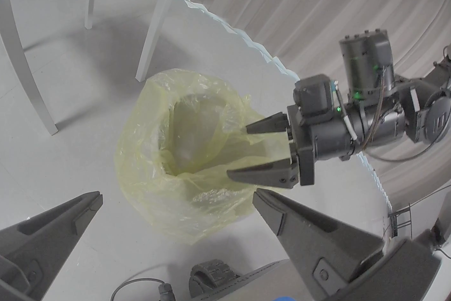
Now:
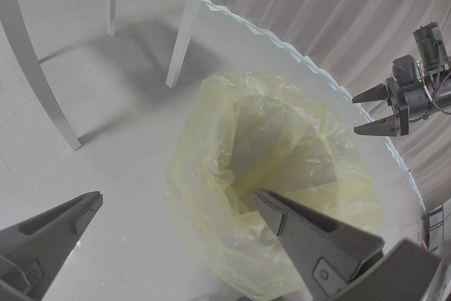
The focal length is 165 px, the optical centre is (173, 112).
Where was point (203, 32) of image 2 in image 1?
[177, 29]
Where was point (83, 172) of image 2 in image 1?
[59, 154]
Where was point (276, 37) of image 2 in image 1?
[249, 37]
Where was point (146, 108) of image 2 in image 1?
[117, 99]
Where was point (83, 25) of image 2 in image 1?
[63, 17]
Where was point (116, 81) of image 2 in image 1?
[91, 74]
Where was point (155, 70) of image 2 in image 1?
[127, 64]
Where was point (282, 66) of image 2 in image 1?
[250, 66]
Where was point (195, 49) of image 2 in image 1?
[167, 46]
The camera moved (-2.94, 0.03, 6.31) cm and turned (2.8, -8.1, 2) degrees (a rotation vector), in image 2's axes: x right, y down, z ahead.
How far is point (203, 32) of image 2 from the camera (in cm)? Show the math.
Same point in image 1: (177, 29)
Lens distortion: too large to triangulate
Depth ≈ 82.9 cm
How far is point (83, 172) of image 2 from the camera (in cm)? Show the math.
Same point in image 1: (59, 154)
Lens distortion: too large to triangulate
Depth ≈ 33.0 cm
